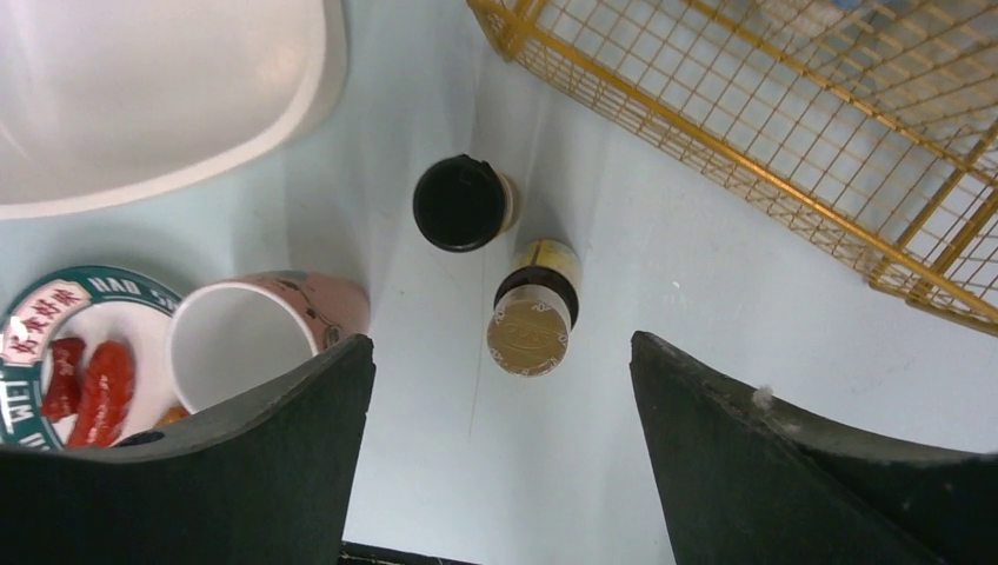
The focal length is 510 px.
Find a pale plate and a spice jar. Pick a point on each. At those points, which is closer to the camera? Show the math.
Pale plate: pixel (157, 88), depth ~ 33.2 cm
Spice jar: pixel (466, 199), depth ~ 21.6 cm
Compare the depths: 21.6 < 33.2
Closer to the camera: spice jar
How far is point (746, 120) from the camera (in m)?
0.29
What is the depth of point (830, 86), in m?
0.28
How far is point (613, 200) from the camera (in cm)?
30.9
